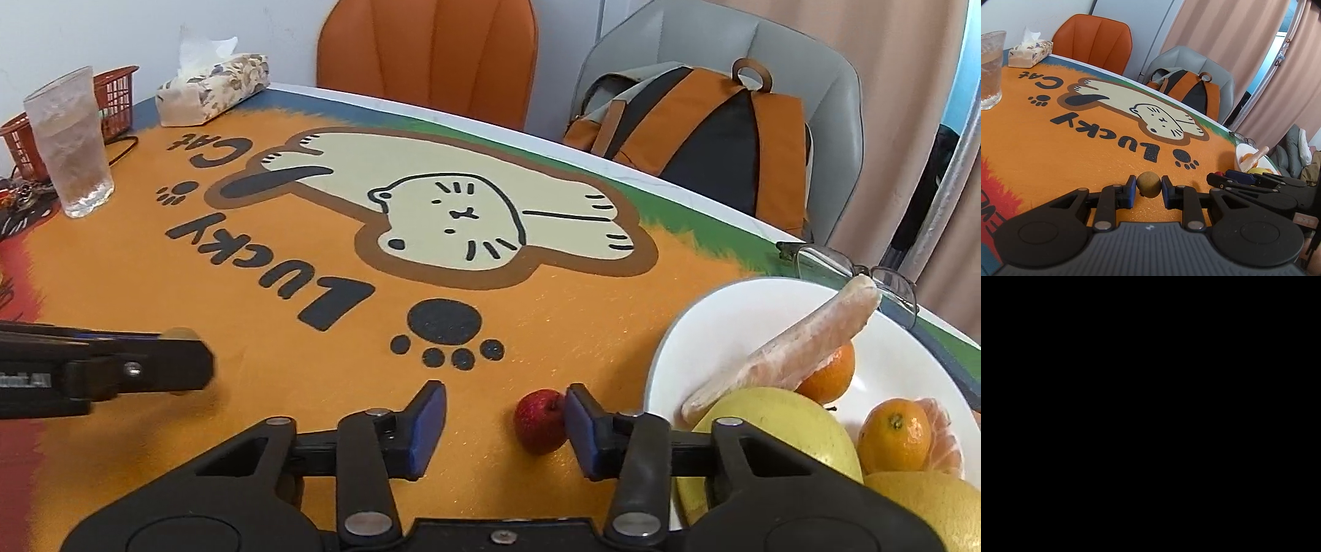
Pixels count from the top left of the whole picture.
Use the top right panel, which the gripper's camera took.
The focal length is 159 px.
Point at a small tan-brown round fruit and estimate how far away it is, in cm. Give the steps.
Position in the image: (1149, 184)
Endpoints: (1145, 172), (1153, 198)
Span in the image = √((1153 − 1145)² + (198 − 172)²) = 27 px
Actual span ≈ 2.5 cm
Distance = focal length × actual span / span in the image = 159 × 2.5 / 27 = 14.7 cm
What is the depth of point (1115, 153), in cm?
21.7
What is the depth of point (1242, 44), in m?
1.057
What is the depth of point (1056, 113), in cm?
22.4
